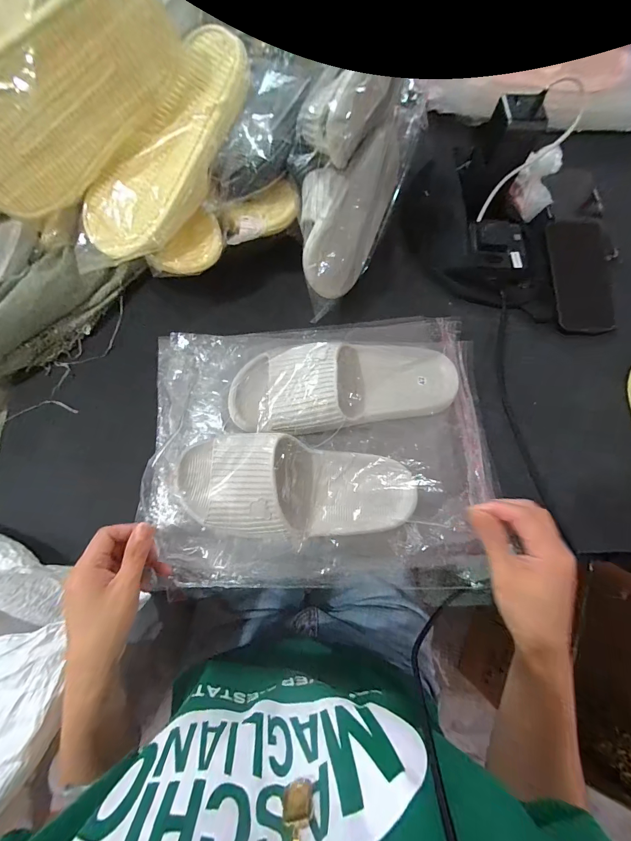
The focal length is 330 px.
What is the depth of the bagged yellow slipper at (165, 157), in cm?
36.1
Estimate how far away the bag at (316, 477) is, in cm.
36.4
